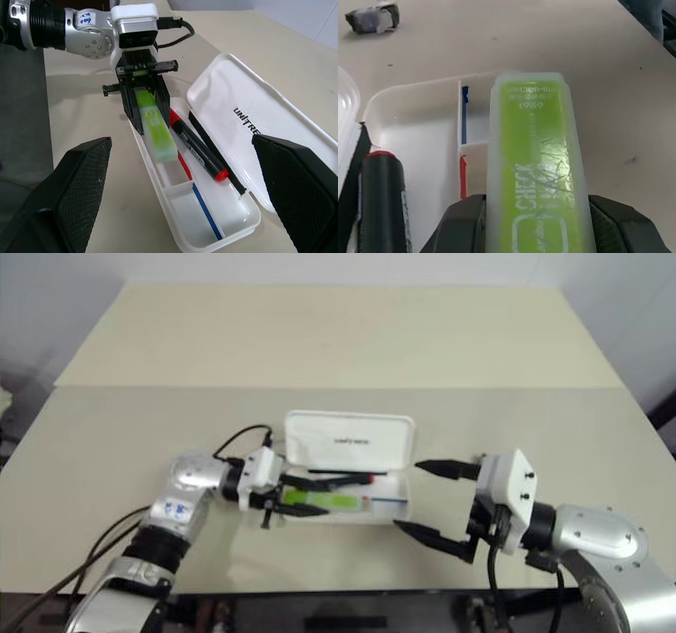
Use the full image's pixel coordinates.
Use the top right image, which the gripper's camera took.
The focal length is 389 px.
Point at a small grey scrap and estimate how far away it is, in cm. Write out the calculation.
Position in the image: (371, 18)
Endpoints: (350, 26), (398, 13)
Size in the image = √((398 - 350)² + (26 - 13)²) = 50 px
True size ≈ 3.8 cm
Distance from the camera = focal length × true size / size in the image = 389 × 3.8 / 50 = 29.6 cm
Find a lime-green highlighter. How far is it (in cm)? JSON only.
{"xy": [535, 204], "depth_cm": 9.6}
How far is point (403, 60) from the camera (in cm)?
26.8
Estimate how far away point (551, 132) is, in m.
0.116
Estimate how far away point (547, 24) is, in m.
0.287
